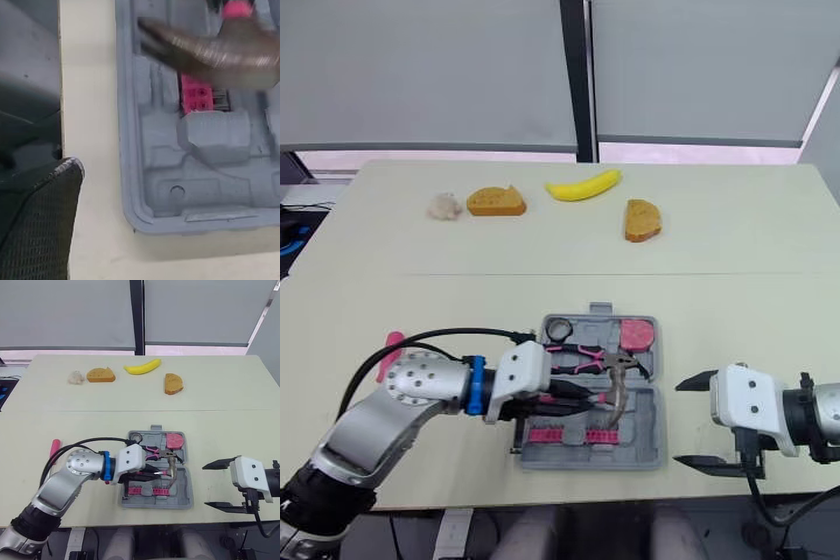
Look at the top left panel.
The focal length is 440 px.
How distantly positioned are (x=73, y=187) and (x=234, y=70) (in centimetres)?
7.9

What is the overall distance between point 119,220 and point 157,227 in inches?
1.05

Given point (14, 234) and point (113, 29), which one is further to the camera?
point (113, 29)

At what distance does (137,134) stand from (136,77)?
0.114 feet

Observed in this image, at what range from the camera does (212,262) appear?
215 mm

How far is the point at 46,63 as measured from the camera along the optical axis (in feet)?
1.36

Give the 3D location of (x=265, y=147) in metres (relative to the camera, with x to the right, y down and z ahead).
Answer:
(0.067, 0.004, 0.226)

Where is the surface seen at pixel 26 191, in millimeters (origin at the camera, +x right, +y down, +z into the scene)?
(-19, 9, 77)

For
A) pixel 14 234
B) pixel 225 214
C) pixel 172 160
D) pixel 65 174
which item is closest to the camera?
pixel 14 234

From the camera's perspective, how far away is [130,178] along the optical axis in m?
0.22

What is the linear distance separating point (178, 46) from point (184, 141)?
8.0 centimetres

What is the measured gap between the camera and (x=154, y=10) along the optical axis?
271 millimetres

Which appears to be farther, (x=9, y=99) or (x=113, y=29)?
(x=9, y=99)

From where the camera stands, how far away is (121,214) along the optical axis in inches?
8.91

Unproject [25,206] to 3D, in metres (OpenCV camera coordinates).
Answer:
(-0.018, 0.011, 0.074)

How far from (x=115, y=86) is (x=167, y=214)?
8.4cm

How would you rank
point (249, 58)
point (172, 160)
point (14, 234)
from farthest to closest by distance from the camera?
point (172, 160) > point (249, 58) > point (14, 234)

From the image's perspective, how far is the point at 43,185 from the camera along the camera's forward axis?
0.271 feet

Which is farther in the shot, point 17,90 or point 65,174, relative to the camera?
point 17,90

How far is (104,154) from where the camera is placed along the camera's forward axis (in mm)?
240

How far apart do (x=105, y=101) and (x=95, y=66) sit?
0.03 meters

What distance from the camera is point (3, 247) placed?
2.60 inches

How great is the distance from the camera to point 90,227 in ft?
0.73
